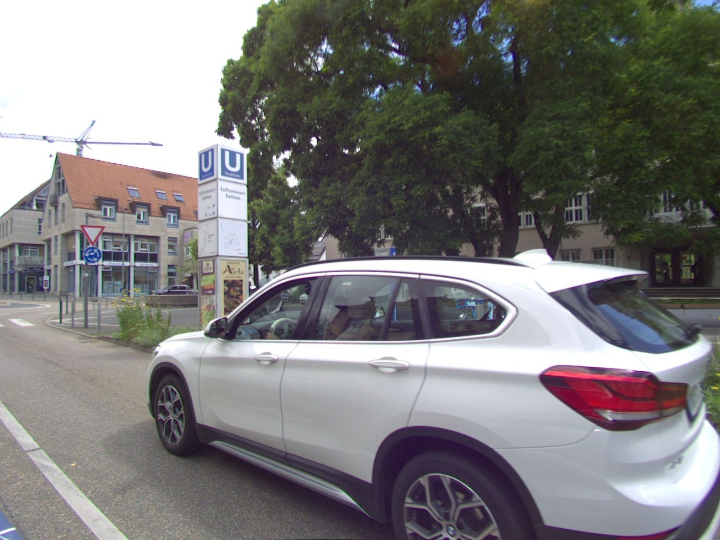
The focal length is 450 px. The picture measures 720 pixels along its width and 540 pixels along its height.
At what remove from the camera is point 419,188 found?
12126 mm

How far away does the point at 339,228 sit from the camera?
1463 cm

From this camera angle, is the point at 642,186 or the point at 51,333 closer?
the point at 642,186

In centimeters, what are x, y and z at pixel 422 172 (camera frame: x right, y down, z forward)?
(168, -258, 1229)

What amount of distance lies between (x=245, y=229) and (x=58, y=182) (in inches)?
2142

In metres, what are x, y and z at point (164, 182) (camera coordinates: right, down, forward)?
(-26.51, -11.57, 59.11)

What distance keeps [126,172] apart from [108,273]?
13344 millimetres

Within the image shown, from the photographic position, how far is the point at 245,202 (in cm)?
920

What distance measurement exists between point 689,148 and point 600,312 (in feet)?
33.3

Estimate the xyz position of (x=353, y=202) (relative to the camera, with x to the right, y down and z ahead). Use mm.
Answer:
(-202, -1894, 13003)

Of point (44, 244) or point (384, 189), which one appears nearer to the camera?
point (384, 189)

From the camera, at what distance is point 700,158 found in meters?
10.8

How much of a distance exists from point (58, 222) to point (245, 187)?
51.7 meters

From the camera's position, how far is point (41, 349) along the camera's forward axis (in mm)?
9661

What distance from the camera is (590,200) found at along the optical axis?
11.9 meters

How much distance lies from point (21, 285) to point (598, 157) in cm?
6779

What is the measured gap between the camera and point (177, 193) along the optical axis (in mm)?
58817

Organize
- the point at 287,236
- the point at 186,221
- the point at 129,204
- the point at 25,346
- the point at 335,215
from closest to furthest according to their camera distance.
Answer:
the point at 25,346 < the point at 335,215 < the point at 287,236 < the point at 129,204 < the point at 186,221

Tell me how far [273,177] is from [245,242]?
497 inches

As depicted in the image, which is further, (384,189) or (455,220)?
(455,220)

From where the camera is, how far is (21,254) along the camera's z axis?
5632 centimetres

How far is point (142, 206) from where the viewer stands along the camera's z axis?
5135 centimetres

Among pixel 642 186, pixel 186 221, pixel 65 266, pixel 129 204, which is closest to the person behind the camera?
pixel 642 186
